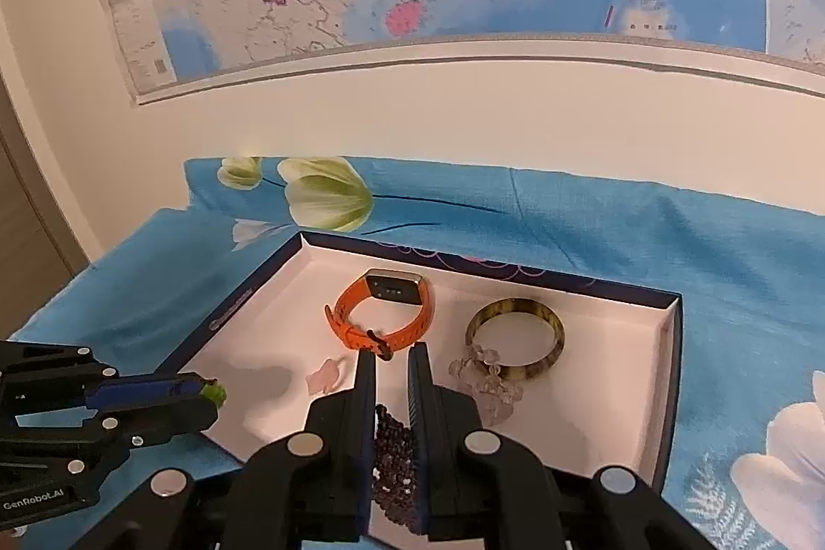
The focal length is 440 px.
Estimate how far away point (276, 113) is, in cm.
45.6
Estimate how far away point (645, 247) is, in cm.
29.3
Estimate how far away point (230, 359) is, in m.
0.297
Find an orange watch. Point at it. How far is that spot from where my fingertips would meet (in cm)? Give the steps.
Where the fingertips would meet: at (392, 372), depth ≈ 12.9 cm
Orange watch: at (383, 285), depth ≈ 30.8 cm
Forward = object depth − fingertip depth = 30.8 − 12.9 = 17.9 cm
Right of the fingertips ≈ -0.4 cm
Down from the fingertips ≈ -1.3 cm
Distance = √(forward² + right² + down²) = √(17.9² + (-0.4)² + (-1.3)²) = 18.0 cm
